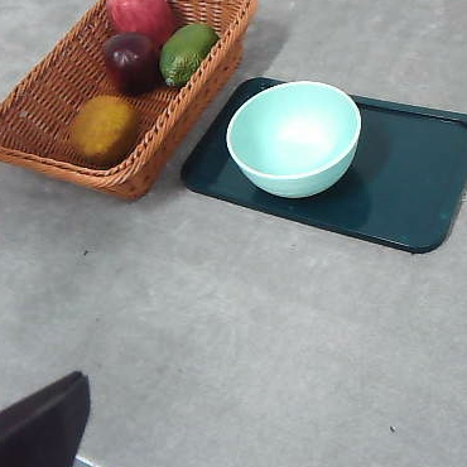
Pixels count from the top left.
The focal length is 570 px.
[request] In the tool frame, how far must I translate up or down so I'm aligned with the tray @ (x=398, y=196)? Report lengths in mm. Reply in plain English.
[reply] The gripper's vertical error to the tray @ (x=398, y=196), expressed in its own frame, is 66 millimeters down.
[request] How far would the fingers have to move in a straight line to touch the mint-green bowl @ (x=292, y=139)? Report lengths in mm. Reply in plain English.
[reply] Straight-line range from the fingertips to the mint-green bowl @ (x=292, y=139): 450 millimeters.
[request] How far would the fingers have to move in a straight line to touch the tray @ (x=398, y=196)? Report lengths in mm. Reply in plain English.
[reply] Straight-line range from the fingertips to the tray @ (x=398, y=196): 407 millimeters.
